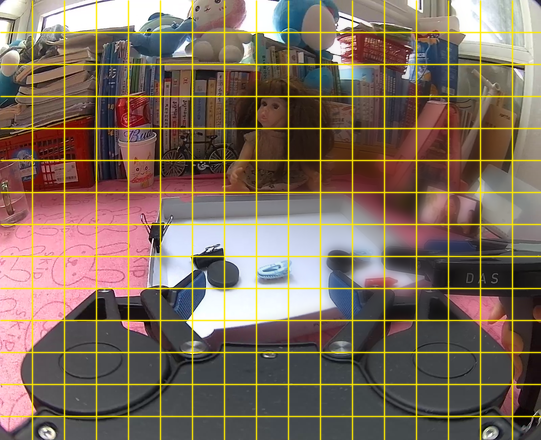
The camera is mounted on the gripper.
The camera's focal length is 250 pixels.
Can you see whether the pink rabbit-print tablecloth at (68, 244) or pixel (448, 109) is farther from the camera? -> pixel (448, 109)
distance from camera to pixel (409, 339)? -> approx. 2.2 inches
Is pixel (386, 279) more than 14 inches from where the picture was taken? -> no
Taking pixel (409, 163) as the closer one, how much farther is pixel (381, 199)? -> approx. 3.7 inches
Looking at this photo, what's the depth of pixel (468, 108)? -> approx. 23.7 inches
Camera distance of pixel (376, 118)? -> approx. 23.8 inches
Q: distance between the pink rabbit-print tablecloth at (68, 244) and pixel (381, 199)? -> approx. 23.2 inches
